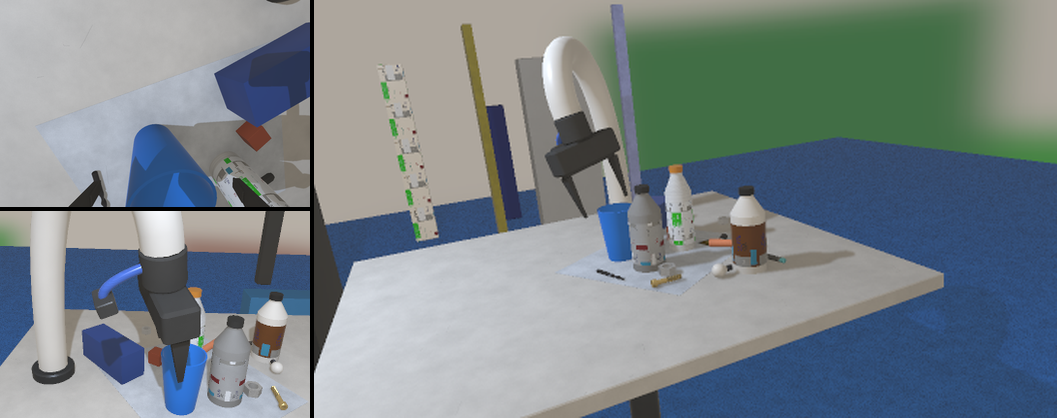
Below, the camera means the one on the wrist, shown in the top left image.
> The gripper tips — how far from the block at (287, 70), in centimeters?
17.4 cm
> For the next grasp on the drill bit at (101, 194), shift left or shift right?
left
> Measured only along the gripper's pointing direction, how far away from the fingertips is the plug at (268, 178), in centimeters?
16.6 cm
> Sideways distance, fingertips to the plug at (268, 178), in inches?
7.5 in right
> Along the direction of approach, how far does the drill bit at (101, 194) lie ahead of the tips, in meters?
0.105 m
